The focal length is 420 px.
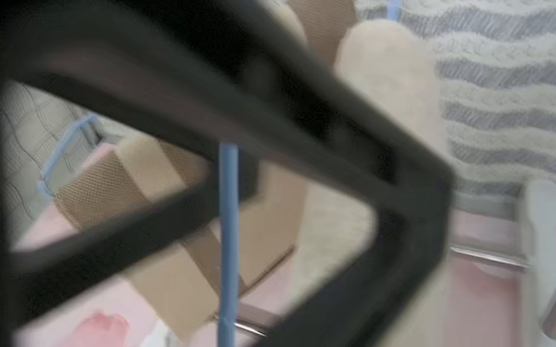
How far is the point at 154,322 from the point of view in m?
0.539

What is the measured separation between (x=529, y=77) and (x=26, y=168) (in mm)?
760

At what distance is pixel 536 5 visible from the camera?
0.434m

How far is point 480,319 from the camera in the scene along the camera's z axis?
50.2 centimetres

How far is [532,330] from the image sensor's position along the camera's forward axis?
1.488 feet

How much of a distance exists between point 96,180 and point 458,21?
0.390 m

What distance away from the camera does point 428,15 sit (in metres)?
0.470

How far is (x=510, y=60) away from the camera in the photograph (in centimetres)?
47.7

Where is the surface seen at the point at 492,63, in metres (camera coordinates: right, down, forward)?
(0.225, -0.111, 0.485)

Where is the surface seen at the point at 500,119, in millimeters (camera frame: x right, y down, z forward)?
(252, -60, 529)

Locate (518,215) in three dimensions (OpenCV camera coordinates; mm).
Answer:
(293, 47, 576)

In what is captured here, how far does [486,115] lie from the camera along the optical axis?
531mm

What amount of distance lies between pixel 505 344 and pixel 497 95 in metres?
0.248

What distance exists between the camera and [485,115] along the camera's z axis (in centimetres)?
53.2

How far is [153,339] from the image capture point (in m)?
0.476
